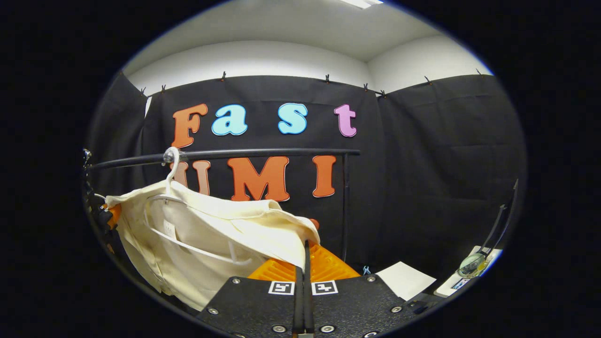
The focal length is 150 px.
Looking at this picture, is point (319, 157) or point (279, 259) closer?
point (279, 259)

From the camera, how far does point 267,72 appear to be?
2.959 feet

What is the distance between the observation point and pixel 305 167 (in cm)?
96.9

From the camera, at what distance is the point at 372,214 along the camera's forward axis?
1143mm

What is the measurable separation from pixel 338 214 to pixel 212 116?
119.4 cm

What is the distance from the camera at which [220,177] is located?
0.838m

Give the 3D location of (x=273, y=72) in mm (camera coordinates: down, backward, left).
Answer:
(-887, -916, 214)

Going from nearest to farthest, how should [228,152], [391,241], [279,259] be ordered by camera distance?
[279,259]
[228,152]
[391,241]

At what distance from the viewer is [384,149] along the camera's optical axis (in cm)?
112.7

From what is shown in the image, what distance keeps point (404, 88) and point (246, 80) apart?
4.342 feet

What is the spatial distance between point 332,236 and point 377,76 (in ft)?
6.111

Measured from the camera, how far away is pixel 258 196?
899mm

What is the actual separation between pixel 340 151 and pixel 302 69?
3.578 feet

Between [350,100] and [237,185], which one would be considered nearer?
[237,185]

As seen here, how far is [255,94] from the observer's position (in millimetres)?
872

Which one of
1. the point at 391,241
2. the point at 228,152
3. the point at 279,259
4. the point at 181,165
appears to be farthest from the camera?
the point at 391,241

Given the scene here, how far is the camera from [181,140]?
742 millimetres

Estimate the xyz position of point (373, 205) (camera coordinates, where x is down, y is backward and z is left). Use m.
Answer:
(0.314, -1.135, -0.605)

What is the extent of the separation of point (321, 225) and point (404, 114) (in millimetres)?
1215

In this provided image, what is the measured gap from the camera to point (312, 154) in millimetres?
360

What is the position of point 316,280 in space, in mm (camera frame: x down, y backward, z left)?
(79, -73, -10)

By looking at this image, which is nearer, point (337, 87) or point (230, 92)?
point (230, 92)

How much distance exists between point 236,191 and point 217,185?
0.439 feet
